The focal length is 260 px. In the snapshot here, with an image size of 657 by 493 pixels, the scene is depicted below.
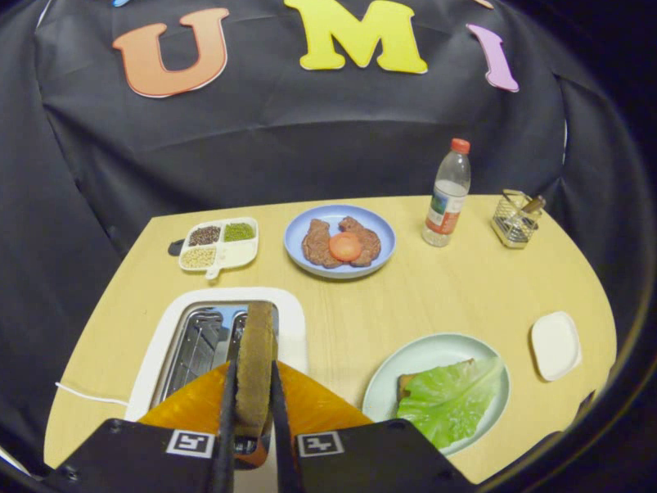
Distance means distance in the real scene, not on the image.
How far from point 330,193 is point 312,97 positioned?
1.037 feet

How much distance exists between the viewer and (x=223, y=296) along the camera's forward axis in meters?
0.197

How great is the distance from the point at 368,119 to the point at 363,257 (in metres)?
0.450

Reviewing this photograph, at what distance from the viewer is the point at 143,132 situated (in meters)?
0.507

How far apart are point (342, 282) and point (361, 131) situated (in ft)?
1.576

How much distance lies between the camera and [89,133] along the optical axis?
0.433 meters

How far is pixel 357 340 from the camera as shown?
33.8cm

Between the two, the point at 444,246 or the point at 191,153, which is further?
the point at 191,153

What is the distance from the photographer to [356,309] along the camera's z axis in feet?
1.264

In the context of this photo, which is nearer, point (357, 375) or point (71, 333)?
point (357, 375)

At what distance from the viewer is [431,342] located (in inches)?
12.15

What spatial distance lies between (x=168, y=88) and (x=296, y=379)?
746 millimetres

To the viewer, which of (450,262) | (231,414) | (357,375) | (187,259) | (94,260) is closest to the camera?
(231,414)

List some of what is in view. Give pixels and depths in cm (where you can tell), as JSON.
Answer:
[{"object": "blue plate", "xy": [301, 236], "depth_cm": 50.3}, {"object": "small white dish", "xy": [555, 345]}, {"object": "white toaster", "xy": [186, 334], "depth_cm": 16.7}, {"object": "wire holder", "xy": [515, 220]}, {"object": "pale green plate", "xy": [424, 354], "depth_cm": 30.3}, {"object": "water bottle", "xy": [447, 195]}]

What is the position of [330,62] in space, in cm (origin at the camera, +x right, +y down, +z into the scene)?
(5.0, -53.8, 51.9)

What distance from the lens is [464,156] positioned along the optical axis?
383 millimetres

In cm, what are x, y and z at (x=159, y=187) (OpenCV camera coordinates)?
(-46.8, -19.8, 62.1)

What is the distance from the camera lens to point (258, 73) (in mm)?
506
